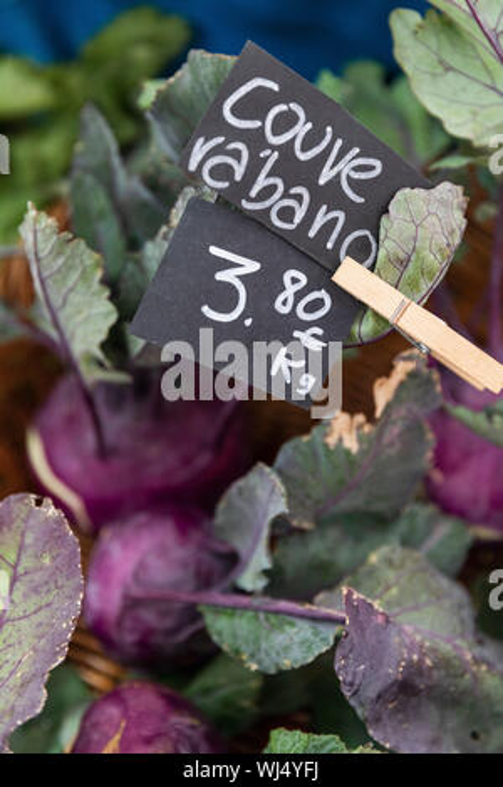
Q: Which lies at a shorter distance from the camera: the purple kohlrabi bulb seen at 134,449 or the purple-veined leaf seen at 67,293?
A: the purple-veined leaf
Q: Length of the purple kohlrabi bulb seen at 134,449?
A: 9.8 centimetres
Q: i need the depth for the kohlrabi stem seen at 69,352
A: 56.2 centimetres
